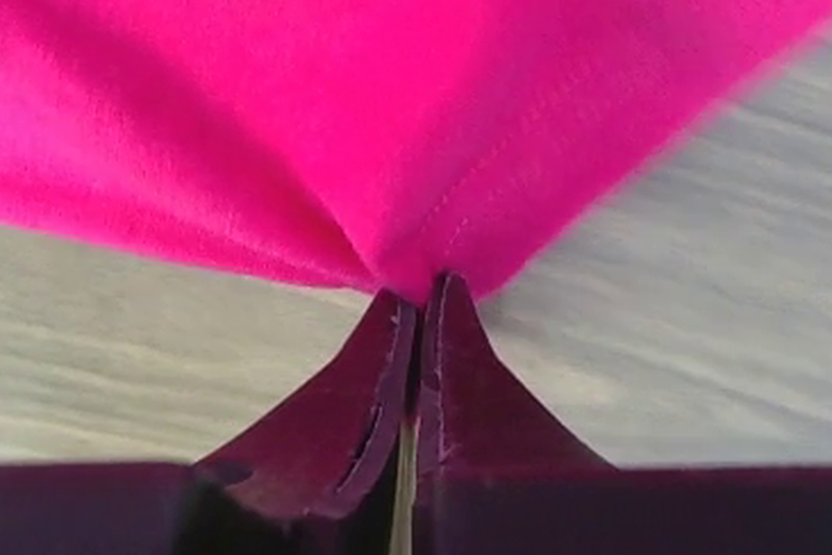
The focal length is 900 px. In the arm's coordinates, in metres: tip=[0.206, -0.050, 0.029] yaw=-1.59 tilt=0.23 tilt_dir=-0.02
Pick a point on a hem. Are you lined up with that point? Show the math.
Hem: at (446, 258)
Spot straight below the gripper: (426, 268)
Offset right in the picture ≈ 0.004 m
Offset up in the picture ≈ 0.008 m
Picture right, in the arm's axes = (cos(yaw), sin(yaw)) = (cos(-1.59), sin(-1.59)) = (-0.019, -1.000)
Picture up, in the arm's axes = (-sin(yaw), cos(yaw)) = (1.000, -0.019)
Move = offset right × picture right + offset up × picture up = 0.004 × (-0.019, -1.000) + 0.008 × (1.000, -0.019) = (0.008, -0.004) m
Target = tip + move = (0.206, -0.050) + (0.008, -0.004) = (0.214, -0.054) m
Length of the move = √(0.008² + (-0.004)²) = 0.009 m
Lined up (within 0.02 m)? 0.009 < 0.02, so yes
